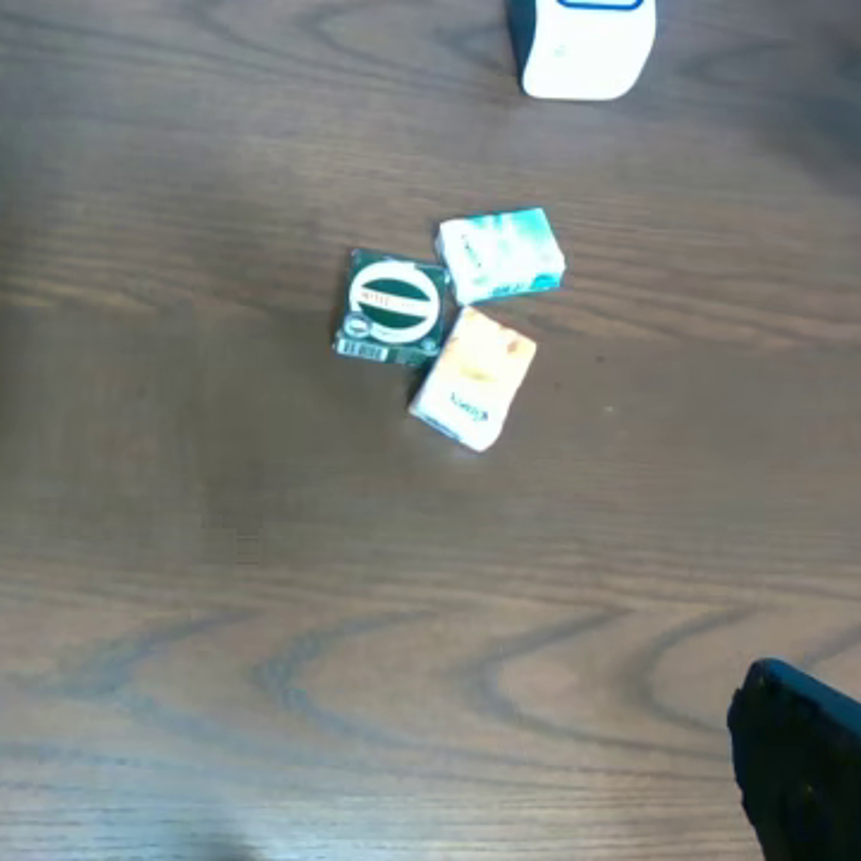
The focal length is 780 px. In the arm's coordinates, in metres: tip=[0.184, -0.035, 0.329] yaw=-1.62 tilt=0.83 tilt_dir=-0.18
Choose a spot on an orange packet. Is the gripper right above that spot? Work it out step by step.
Orange packet: pixel (477, 379)
Going straight down, the gripper lands at: (252, 724)
Error right in the image ≈ 0.121 m
Error up in the image ≈ 0.193 m
Image right, in the arm's axes = (cos(yaw), sin(yaw)) = (cos(-1.62), sin(-1.62)) = (-0.049, -0.999)
Image up, in the arm's axes = (-sin(yaw), cos(yaw)) = (0.999, -0.049)
Move = error right × image right + error up × image up = 0.121 × (-0.049, -0.999) + 0.193 × (0.999, -0.049) = (0.187, -0.130) m
Target = tip + move = (0.184, -0.035) + (0.187, -0.130) = (0.371, -0.165) m
Distance to move = √(0.187² + (-0.130)²) = 0.228 m
Lined up (within 0.02 m)? 0.228 ≥ 0.02, so no
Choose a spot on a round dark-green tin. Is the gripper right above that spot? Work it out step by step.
Round dark-green tin: pixel (393, 307)
Going straight down, the gripper lands at: (252, 724)
Error right in the image ≈ 0.071 m
Error up in the image ≈ 0.241 m
Image right, in the arm's axes = (cos(yaw), sin(yaw)) = (cos(-1.62), sin(-1.62)) = (-0.049, -0.999)
Image up, in the arm's axes = (-sin(yaw), cos(yaw)) = (0.999, -0.049)
Move = error right × image right + error up × image up = 0.071 × (-0.049, -0.999) + 0.241 × (0.999, -0.049) = (0.237, -0.083) m
Target = tip + move = (0.184, -0.035) + (0.237, -0.083) = (0.421, -0.118) m
Distance to move = √(0.237² + (-0.083)²) = 0.251 m
Lined up (within 0.02 m)? 0.251 ≥ 0.02, so no
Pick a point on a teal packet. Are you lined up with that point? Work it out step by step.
Teal packet: pixel (501, 257)
Going straight down, the gripper lands at: (252, 724)
Error right in the image ≈ 0.139 m
Error up in the image ≈ 0.279 m
Image right, in the arm's axes = (cos(yaw), sin(yaw)) = (cos(-1.62), sin(-1.62)) = (-0.049, -0.999)
Image up, in the arm's axes = (-sin(yaw), cos(yaw)) = (0.999, -0.049)
Move = error right × image right + error up × image up = 0.139 × (-0.049, -0.999) + 0.279 × (0.999, -0.049) = (0.272, -0.153) m
Target = tip + move = (0.184, -0.035) + (0.272, -0.153) = (0.456, -0.188) m
Distance to move = √(0.272² + (-0.153)²) = 0.312 m
Lined up (within 0.02 m)? 0.312 ≥ 0.02, so no
